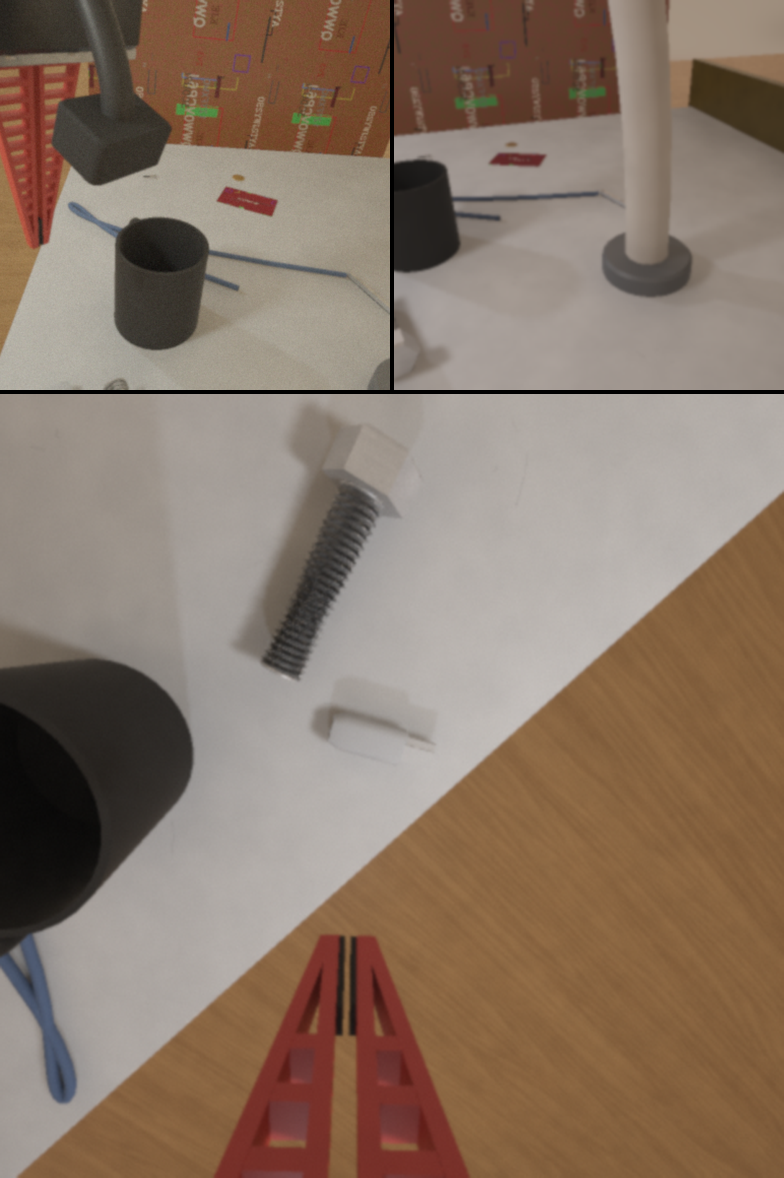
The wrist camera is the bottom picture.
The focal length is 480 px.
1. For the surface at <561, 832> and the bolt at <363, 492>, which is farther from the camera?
I'd go with the surface at <561, 832>.
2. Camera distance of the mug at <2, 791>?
Approximately 19.3 cm.
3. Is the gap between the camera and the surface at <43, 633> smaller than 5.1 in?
No.
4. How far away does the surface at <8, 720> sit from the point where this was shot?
Roughly 19.6 cm from the viewpoint.
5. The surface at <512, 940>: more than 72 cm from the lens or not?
Yes.
